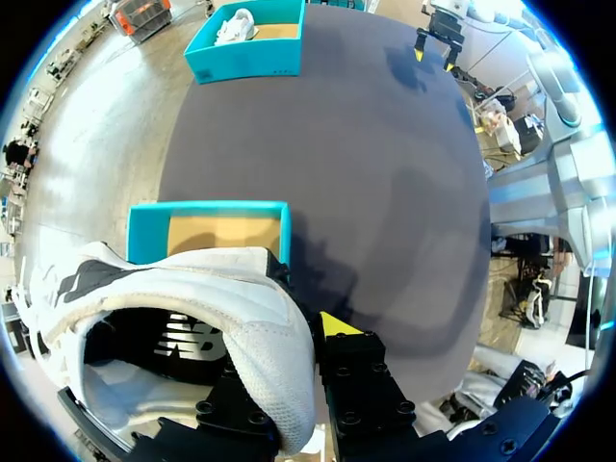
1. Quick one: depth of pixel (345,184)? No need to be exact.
~44cm
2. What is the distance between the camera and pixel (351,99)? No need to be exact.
~45cm
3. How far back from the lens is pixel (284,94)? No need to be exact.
~44cm
